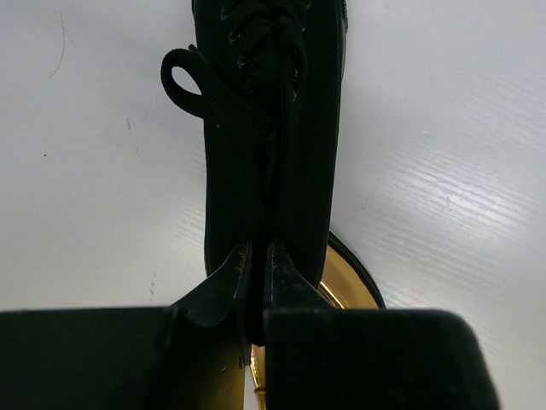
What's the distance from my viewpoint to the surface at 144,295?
The distance between the lens and the surface at 144,295 is 0.276 metres.
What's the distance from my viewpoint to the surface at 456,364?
The distance between the lens and the surface at 456,364 is 0.030 metres.
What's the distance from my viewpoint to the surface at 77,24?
The distance between the lens and the surface at 77,24 is 0.234 metres.
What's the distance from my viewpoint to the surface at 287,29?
The distance between the lens and the surface at 287,29 is 0.141 metres.
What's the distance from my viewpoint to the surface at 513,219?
The distance between the lens and the surface at 513,219 is 0.223 metres.
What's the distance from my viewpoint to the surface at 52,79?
The distance between the lens and the surface at 52,79 is 0.245 metres.
